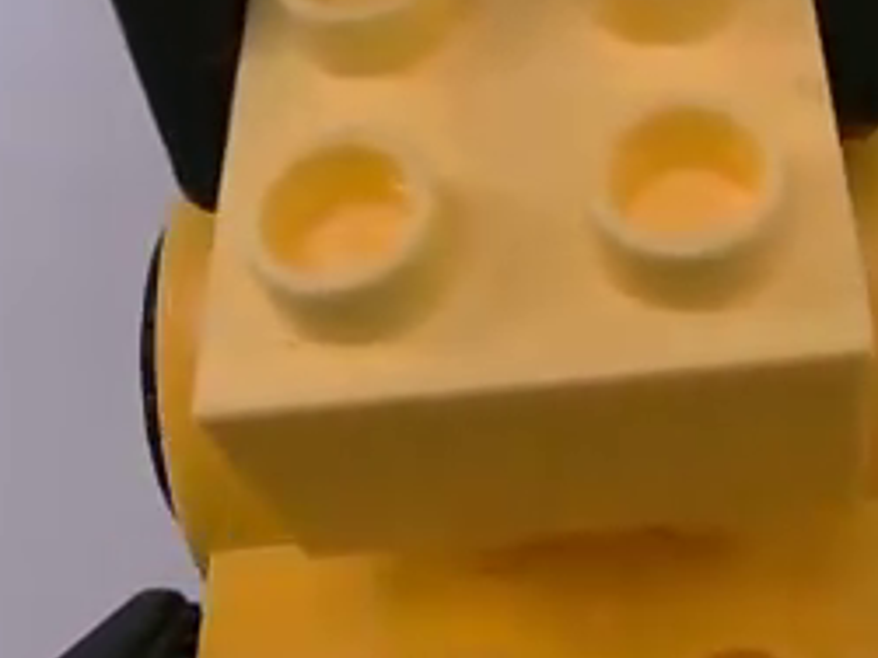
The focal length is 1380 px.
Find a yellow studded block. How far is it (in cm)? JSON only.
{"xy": [536, 285], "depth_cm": 6.9}
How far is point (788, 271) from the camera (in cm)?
6.8
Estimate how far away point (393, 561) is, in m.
0.086
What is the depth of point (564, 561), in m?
0.085
